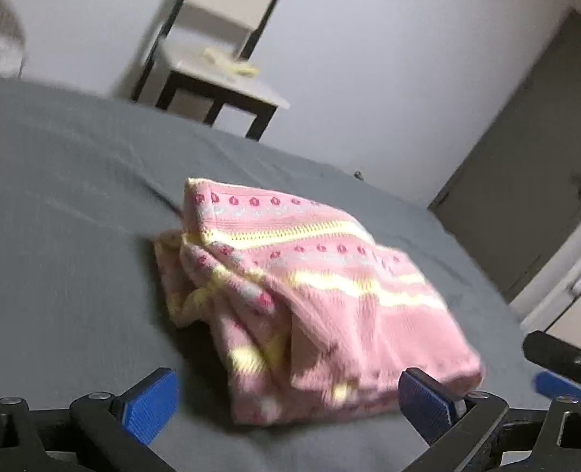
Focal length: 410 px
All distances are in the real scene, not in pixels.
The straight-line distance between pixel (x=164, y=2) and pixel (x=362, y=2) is 0.9 meters.
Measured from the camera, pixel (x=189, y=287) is 0.3 meters away.
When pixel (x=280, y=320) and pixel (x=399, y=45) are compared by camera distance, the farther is pixel (x=399, y=45).
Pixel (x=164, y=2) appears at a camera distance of 1.4 meters.
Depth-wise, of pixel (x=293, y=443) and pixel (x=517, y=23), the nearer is pixel (x=293, y=443).
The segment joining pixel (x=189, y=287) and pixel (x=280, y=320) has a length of 0.1 meters.
